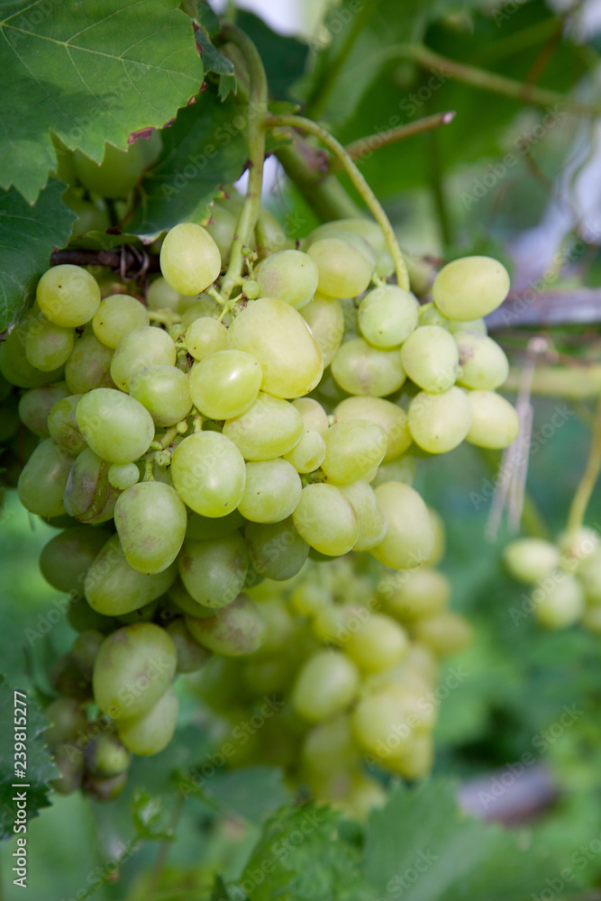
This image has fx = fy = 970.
The estimated width of the grape stem @ (253,155) is 3 mm.
The vine branch @ (357,184) measures 3 mm across.
The real-world length of the green grape @ (278,346) comes to approximately 24 mm.
Relative to the camera, the vine branch @ (357,184) sits at a depth of 252 mm.
The grape stem @ (253,155) appears at a camera distance of 242 mm.
The segment joining the green grape @ (278,346) and the vine branch @ (357,184) has a length of 59 mm.
